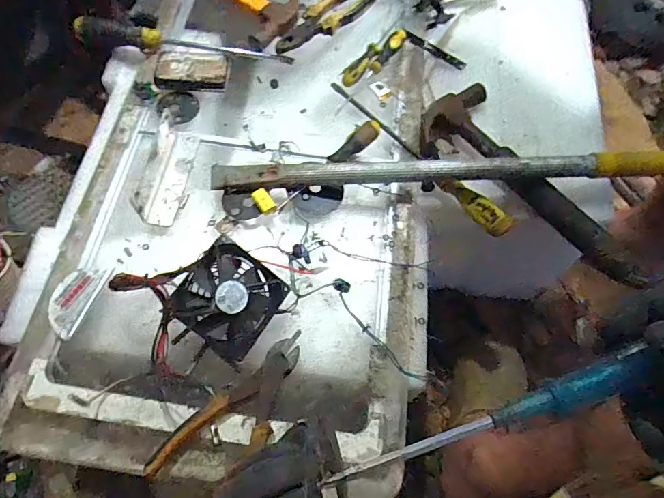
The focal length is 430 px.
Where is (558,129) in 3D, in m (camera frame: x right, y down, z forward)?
(0.293, -0.155, 0.581)

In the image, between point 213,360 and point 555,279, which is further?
point 555,279

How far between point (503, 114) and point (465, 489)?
0.507 m

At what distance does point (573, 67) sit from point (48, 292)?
2.379ft

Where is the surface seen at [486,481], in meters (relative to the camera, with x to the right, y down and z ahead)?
(0.197, 0.300, 0.568)

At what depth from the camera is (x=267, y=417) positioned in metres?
0.408

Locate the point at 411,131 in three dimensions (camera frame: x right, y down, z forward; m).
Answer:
(0.104, -0.155, 0.575)

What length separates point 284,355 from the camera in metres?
0.433

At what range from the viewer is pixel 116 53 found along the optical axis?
617 mm

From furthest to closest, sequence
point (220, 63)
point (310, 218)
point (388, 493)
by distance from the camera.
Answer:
point (220, 63) > point (310, 218) > point (388, 493)

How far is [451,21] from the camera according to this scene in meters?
0.674

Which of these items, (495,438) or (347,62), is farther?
(347,62)

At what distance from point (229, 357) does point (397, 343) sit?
6.94 inches

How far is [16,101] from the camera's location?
923 mm

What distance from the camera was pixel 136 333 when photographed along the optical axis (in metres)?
0.443

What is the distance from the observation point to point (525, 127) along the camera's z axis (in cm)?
58.5

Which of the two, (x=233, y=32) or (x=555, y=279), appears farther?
(x=555, y=279)

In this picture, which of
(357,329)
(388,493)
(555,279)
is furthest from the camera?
(555,279)

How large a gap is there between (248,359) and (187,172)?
0.811 ft

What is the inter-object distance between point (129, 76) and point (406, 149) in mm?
407

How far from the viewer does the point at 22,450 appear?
0.385m

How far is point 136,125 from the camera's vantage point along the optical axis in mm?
549

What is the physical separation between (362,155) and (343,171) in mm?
76
